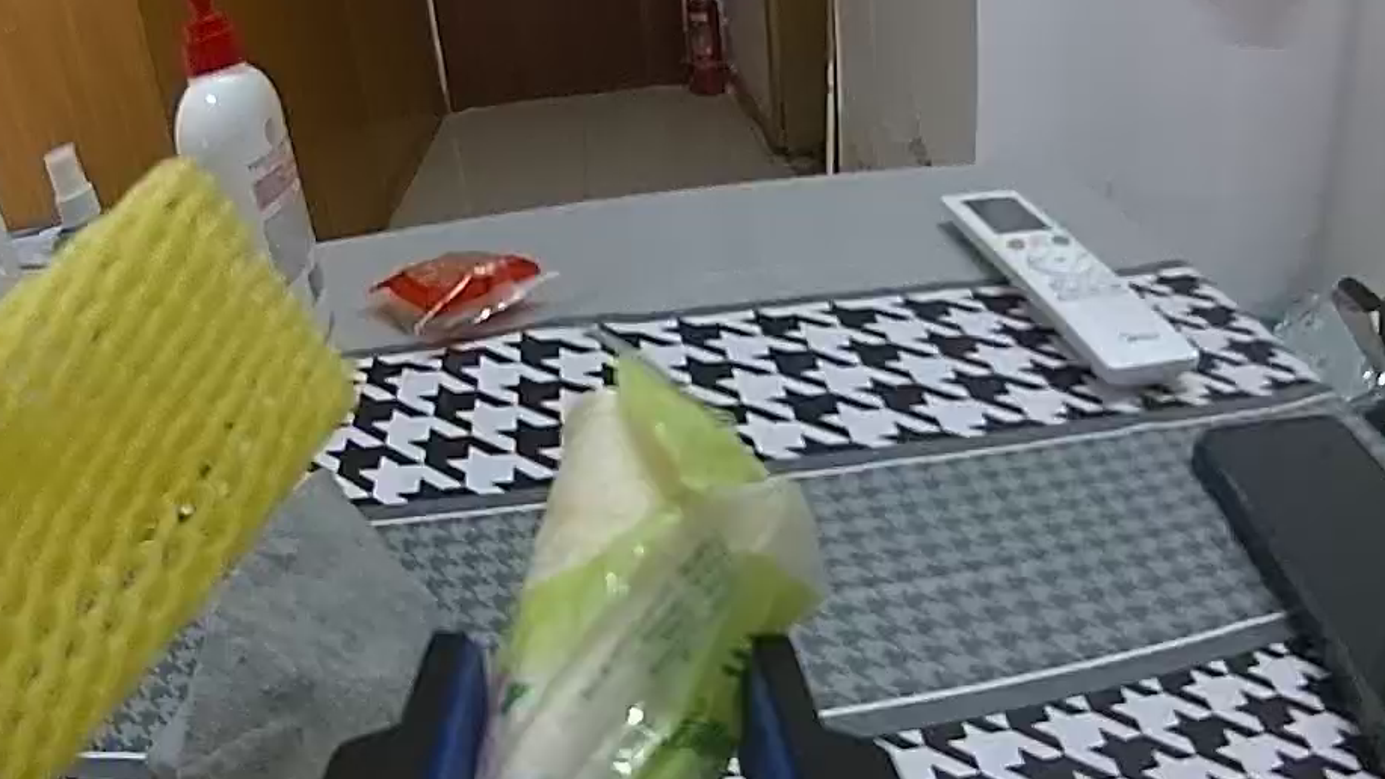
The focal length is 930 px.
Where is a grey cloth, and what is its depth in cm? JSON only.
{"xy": [308, 643], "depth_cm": 24.8}
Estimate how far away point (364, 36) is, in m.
2.571
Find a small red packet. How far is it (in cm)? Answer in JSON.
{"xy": [443, 296], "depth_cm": 42.4}
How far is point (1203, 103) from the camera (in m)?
1.215
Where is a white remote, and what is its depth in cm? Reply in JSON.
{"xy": [1115, 329], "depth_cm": 33.8}
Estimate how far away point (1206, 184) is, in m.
1.291
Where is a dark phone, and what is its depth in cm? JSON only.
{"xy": [1358, 535], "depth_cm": 23.0}
